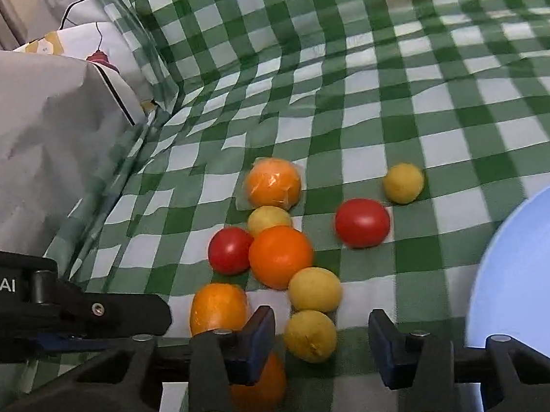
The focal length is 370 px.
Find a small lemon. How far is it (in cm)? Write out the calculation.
Location: (404, 180)
Opposite edges: (391, 201), (415, 166)
Span in pixels = √((415 - 391)² + (201 - 166)²) = 42 px
Physical span ≈ 2.8 cm
Depth = focal length × physical span / span in pixels = 370 × 2.8 / 42 = 24.7 cm
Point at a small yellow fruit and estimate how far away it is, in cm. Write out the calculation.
Location: (310, 331)
Opposite edges: (286, 323), (335, 348)
Span in pixels = √((335 - 286)² + (348 - 323)²) = 55 px
Physical span ≈ 2.7 cm
Depth = focal length × physical span / span in pixels = 370 × 2.7 / 55 = 18.2 cm
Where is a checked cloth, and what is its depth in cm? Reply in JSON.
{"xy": [499, 48], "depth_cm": 31.1}
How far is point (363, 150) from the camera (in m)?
0.275
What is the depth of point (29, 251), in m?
0.252
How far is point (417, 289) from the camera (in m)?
0.190
